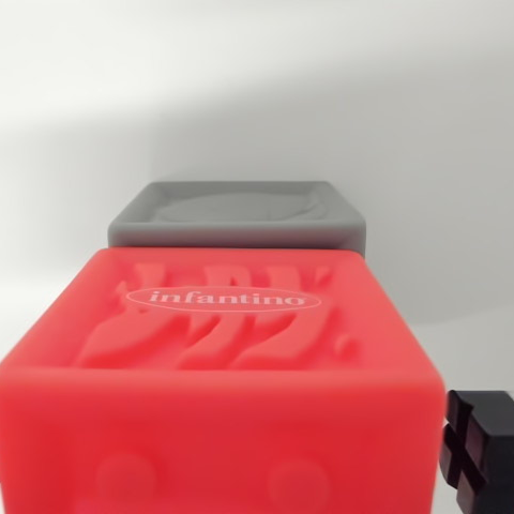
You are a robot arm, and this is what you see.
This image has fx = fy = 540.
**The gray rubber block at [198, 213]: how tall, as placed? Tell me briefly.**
I'd say 5.2 centimeters.

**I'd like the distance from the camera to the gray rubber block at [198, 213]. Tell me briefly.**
The gray rubber block at [198, 213] sits about 13.2 centimeters away.

